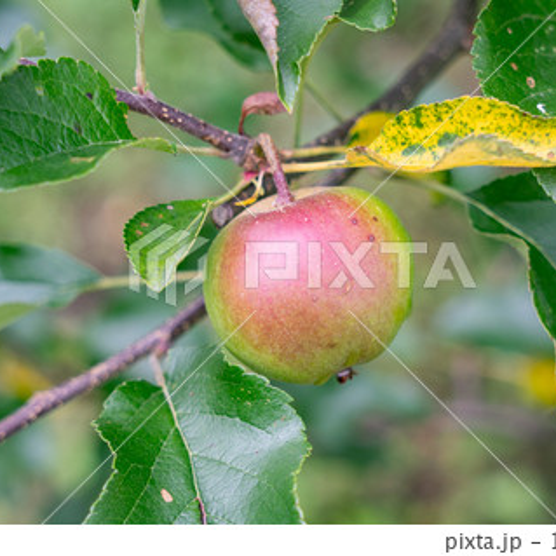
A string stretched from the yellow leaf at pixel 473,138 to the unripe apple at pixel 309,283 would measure 63 mm.
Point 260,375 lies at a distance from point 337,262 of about 46 mm.
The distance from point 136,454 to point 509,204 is 153 mm.
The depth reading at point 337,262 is 328 mm.
